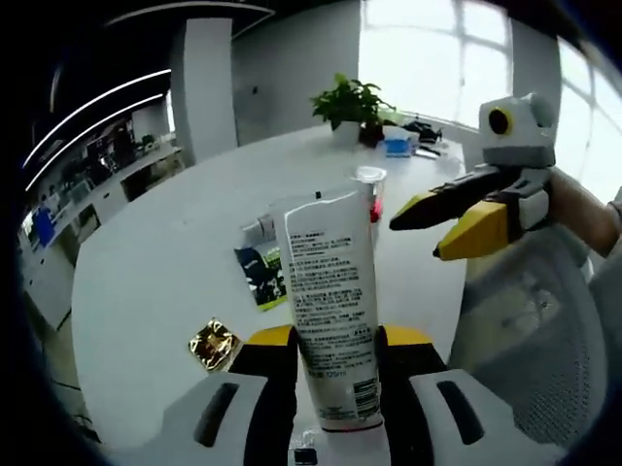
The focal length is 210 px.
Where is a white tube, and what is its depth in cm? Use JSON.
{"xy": [323, 228], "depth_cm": 9.3}
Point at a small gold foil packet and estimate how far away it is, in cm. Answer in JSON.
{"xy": [215, 345], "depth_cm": 20.8}
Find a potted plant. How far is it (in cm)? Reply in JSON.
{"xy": [351, 106], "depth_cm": 78.0}
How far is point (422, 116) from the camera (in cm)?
176.5
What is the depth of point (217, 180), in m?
0.636
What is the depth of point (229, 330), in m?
0.229
